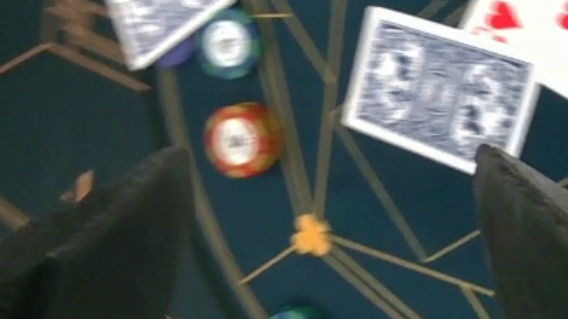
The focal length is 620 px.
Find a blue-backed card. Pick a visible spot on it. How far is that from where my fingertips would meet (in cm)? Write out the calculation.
Where the fingertips would meet: at (327, 193), depth ≈ 14.8 cm
Blue-backed card: at (443, 89), depth ≈ 29.5 cm
Forward = object depth − fingertip depth = 29.5 − 14.8 = 14.7 cm
Right of the fingertips ≈ 5.3 cm
Down from the fingertips ≈ -2.4 cm
Total distance = √(forward² + right² + down²) = √(14.7² + 5.3² + (-2.4)²) = 15.8 cm
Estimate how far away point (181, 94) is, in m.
0.384
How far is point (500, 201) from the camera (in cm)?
12.7
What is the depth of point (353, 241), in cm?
33.1
